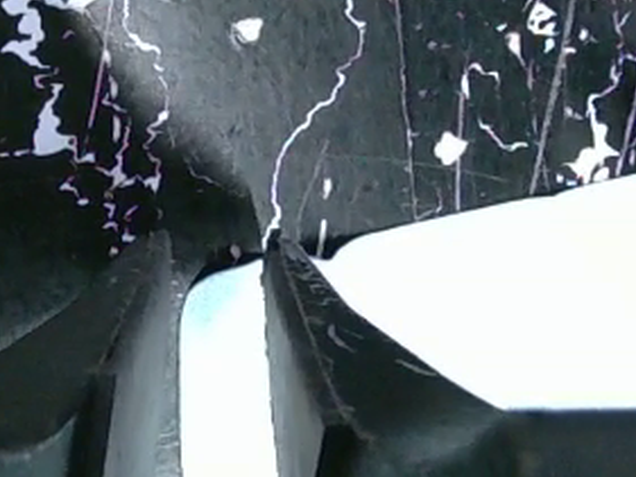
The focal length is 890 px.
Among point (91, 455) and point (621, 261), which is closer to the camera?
point (91, 455)

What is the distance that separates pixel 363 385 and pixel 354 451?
0.069 ft

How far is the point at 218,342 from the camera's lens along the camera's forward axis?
0.165 meters

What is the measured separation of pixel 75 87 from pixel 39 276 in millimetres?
33

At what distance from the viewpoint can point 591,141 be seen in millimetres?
188

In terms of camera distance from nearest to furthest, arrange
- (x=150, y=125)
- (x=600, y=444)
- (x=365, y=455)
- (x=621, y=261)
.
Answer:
(x=600, y=444), (x=365, y=455), (x=150, y=125), (x=621, y=261)

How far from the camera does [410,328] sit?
185mm

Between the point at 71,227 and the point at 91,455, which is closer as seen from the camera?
the point at 91,455

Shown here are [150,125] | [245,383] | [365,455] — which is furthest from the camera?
[245,383]

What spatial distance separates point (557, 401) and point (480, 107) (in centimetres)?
7.8

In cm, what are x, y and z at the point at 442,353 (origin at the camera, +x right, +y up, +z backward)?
(2.5, -2.4, -19.1)

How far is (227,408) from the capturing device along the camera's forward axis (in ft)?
0.561

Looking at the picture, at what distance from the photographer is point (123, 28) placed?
0.135 metres

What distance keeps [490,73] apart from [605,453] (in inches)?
5.59

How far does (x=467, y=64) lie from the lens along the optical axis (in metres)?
0.167

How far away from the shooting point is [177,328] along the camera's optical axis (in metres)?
0.160

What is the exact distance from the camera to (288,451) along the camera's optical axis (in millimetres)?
118

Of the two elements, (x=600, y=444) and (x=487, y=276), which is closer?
(x=600, y=444)

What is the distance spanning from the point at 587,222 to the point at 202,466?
0.313ft

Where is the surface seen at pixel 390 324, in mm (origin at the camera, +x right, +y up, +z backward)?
(14, -17, -182)

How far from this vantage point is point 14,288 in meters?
0.143

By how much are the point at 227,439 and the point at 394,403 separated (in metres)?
0.097

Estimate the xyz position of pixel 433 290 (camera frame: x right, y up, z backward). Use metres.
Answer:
(0.023, -0.010, -0.184)
